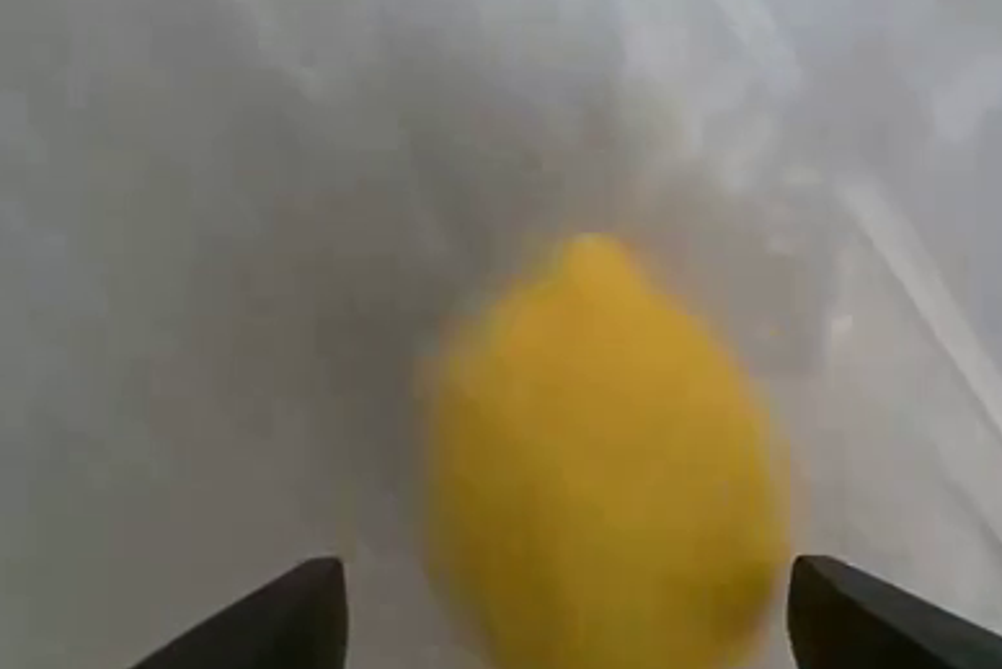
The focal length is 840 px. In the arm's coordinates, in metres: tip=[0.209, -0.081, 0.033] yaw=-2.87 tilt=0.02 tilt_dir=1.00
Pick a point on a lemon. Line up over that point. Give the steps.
Lemon: at (603, 481)
Going straight down, the gripper lands at: (568, 553)
Gap right in the picture ≈ 0.005 m
Gap up in the picture ≈ 0.011 m
Picture right, in the arm's axes = (cos(yaw), sin(yaw)) = (cos(-2.87), sin(-2.87)) = (-0.963, -0.268)
Picture up, in the arm's axes = (-sin(yaw), cos(yaw)) = (0.268, -0.963)
Move = gap right × picture right + gap up × picture up = 0.005 × (-0.963, -0.268) + 0.011 × (0.268, -0.963) = (-0.002, -0.012) m
Target = tip + move = (0.209, -0.081) + (-0.002, -0.012) = (0.207, -0.093) m
Length of the move = √((-0.002)² + (-0.012)²) = 0.012 m
Already lined up (within 0.02 m)? 0.012 < 0.02, so yes
